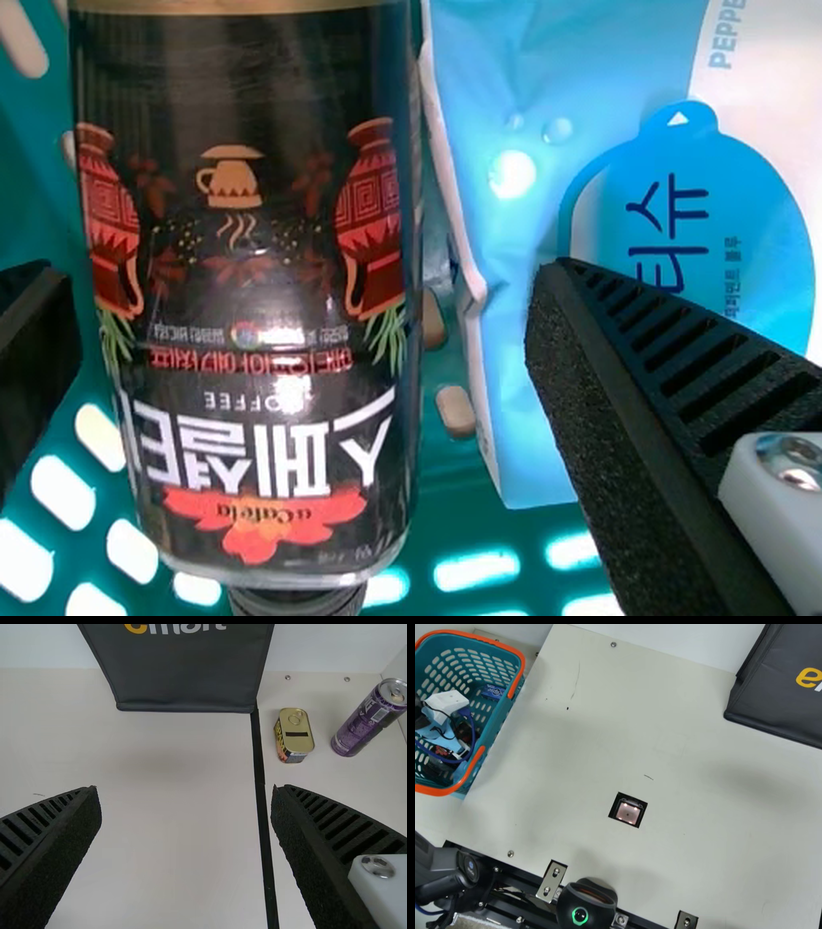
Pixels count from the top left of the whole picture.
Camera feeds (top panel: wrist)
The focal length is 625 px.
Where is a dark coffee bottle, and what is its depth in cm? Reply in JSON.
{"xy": [243, 216], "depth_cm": 9.9}
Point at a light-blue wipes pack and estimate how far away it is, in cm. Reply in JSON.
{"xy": [508, 90], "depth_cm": 11.2}
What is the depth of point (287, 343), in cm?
10.5
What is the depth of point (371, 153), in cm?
10.2
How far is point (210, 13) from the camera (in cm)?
8.9
